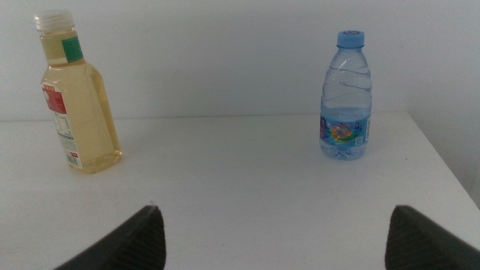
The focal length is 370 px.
to reach the juice bottle do the jaws go right? Answer yes or no.
Answer:
no
What advance is still needed to bring the fingertips level with the juice bottle?
Answer:
The approach depth from the fingertips to the juice bottle is about 33.6 cm.
